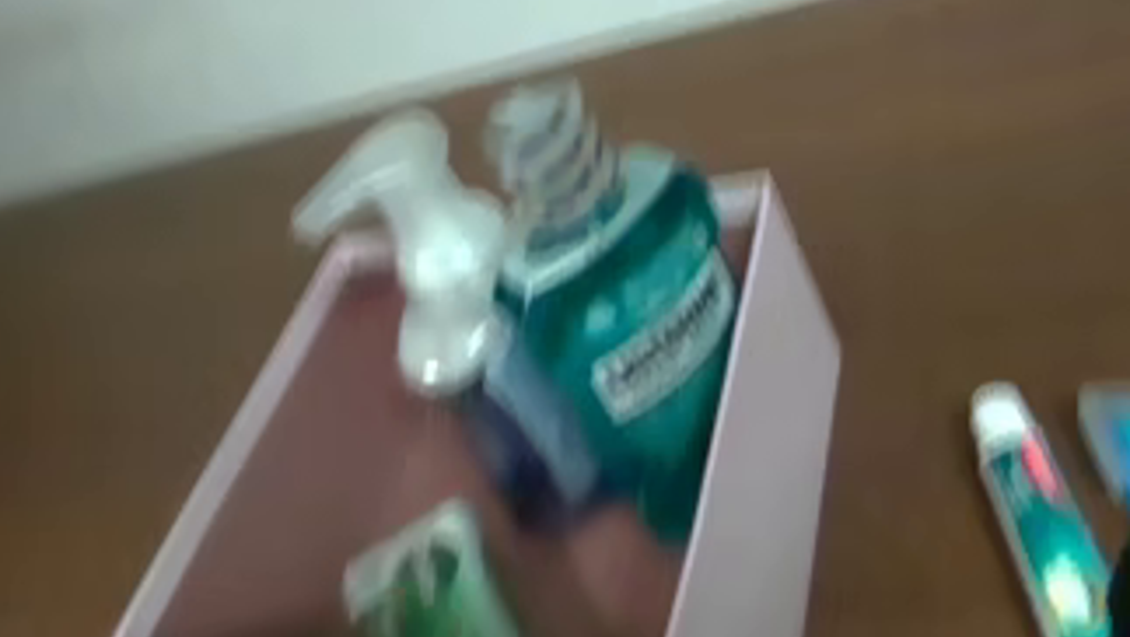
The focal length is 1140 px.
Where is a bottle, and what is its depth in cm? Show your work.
Location: (613, 271)
Opposite edges: (519, 321), (731, 300)
Size in pixels = √((731 - 519)² + (321 - 300)²) = 213 px
Actual size ≈ 7.0 cm
Depth = focal length × actual size / size in pixels = 1140 × 7.0 / 213 = 37.5 cm
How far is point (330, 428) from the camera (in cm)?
46.9
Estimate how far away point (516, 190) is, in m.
0.338
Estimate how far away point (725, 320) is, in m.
0.369
